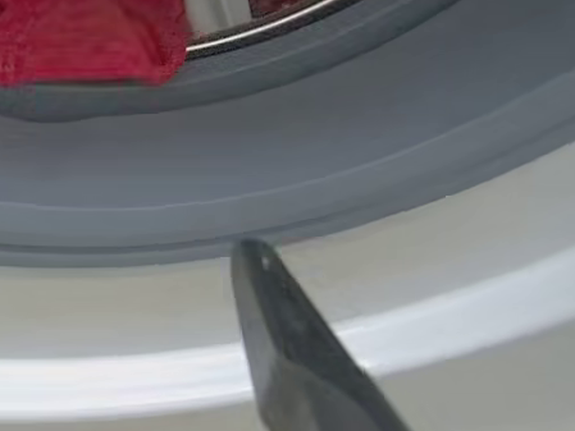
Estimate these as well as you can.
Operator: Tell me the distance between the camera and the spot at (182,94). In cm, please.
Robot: 18.0
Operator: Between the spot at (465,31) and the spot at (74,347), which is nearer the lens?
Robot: spot at (465,31)
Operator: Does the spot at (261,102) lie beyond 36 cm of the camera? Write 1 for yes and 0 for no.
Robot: 0
